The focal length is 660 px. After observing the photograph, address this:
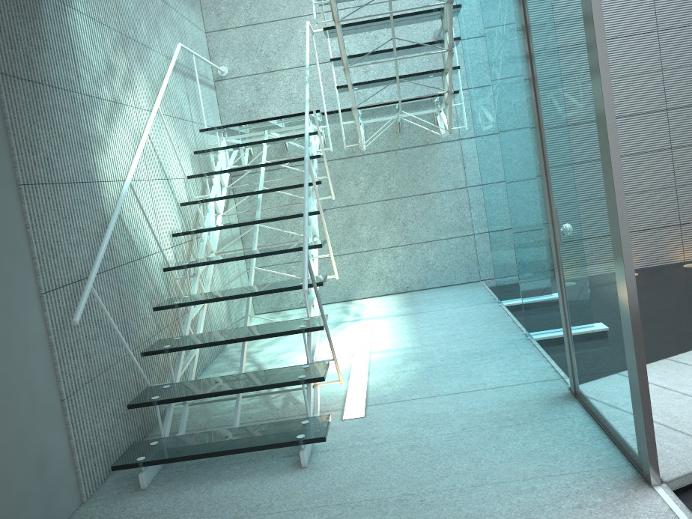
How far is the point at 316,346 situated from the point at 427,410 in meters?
0.62

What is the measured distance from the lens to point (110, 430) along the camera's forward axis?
9.36 ft

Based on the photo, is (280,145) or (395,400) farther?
(280,145)

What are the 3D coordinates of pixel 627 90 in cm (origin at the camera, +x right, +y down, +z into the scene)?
(224, -134, 520)

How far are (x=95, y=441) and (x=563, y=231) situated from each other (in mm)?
2030

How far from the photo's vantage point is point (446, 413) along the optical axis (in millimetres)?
2837

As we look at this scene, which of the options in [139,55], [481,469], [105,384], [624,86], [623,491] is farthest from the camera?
[624,86]

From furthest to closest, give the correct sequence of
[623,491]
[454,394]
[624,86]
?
[624,86], [454,394], [623,491]

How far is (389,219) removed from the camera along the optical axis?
18.4 feet

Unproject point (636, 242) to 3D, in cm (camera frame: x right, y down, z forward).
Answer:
(236, -14, 536)

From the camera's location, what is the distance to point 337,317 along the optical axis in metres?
5.13

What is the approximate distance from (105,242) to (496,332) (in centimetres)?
230

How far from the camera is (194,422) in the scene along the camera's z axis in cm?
327

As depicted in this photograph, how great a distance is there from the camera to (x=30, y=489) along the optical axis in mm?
2254

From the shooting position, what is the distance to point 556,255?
272 centimetres

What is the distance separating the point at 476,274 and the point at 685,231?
171 centimetres

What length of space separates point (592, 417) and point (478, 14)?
227cm

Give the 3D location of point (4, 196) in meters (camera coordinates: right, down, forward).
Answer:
(-1.19, -0.22, 2.33)

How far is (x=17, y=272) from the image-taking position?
2.35 m

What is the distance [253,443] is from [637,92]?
14.0 ft

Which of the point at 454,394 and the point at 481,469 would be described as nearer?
the point at 481,469

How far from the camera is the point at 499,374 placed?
127 inches

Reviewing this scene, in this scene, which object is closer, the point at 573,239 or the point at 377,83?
the point at 573,239
